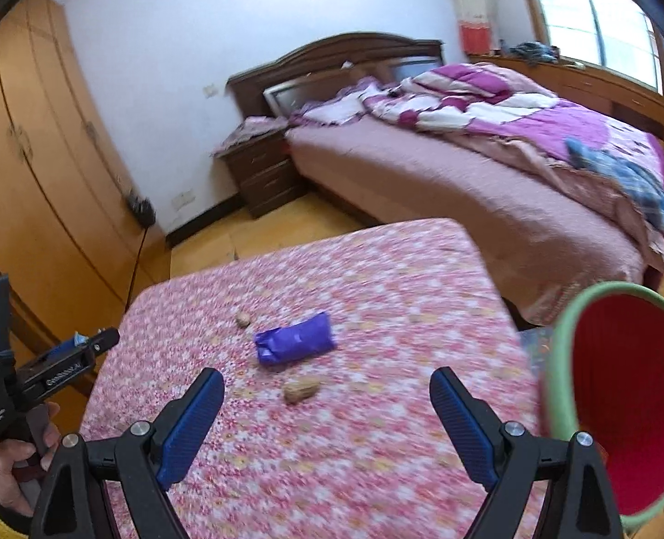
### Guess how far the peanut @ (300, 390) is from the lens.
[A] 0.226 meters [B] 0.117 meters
A

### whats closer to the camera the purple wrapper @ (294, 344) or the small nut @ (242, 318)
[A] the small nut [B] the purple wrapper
B

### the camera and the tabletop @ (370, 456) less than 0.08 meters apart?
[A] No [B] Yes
A

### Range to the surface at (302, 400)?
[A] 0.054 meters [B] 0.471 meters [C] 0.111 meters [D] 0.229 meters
D

